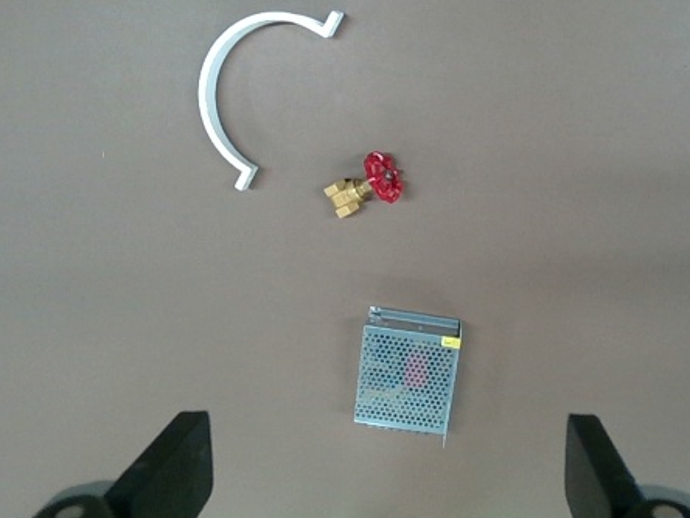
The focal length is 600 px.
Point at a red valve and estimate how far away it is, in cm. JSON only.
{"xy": [381, 167], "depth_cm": 57.6}
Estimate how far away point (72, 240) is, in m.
0.646
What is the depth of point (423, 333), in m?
0.608
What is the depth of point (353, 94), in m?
0.598
